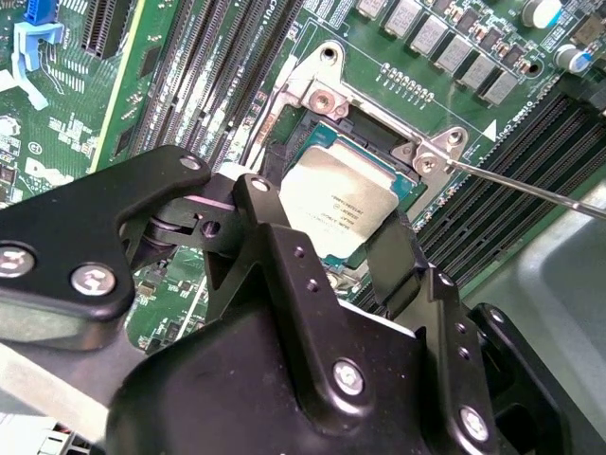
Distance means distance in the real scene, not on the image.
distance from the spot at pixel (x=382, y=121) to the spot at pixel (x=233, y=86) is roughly 5.4 cm
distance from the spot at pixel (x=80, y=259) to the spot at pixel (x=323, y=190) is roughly 9.2 cm
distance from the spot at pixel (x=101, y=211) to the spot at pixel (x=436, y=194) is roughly 12.4 cm
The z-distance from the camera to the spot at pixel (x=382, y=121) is 13.4 cm.
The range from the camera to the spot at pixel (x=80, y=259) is 6.3 cm.
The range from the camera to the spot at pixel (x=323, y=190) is 14.1 cm.
